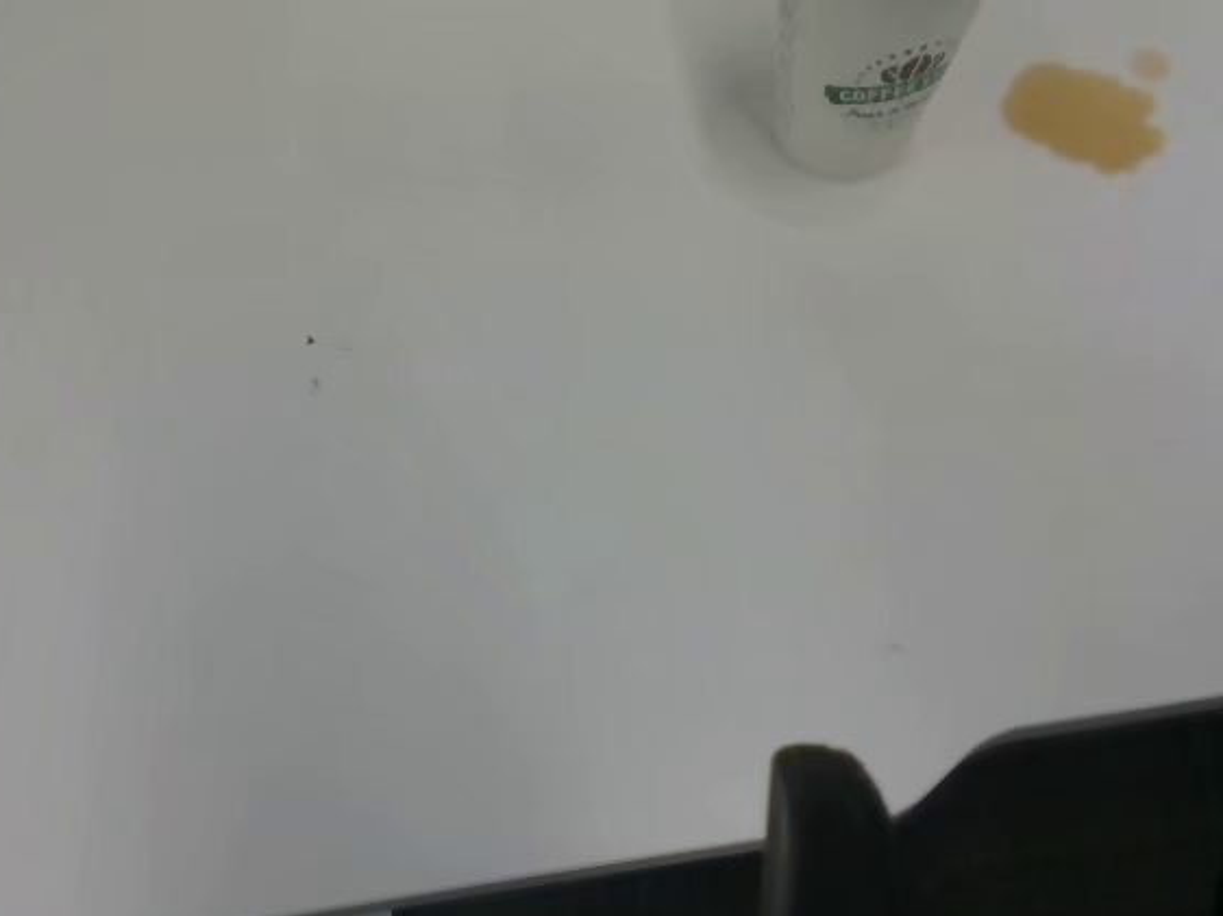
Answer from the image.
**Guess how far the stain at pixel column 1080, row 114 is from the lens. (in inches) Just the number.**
24.0

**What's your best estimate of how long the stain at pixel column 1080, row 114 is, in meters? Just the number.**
0.072

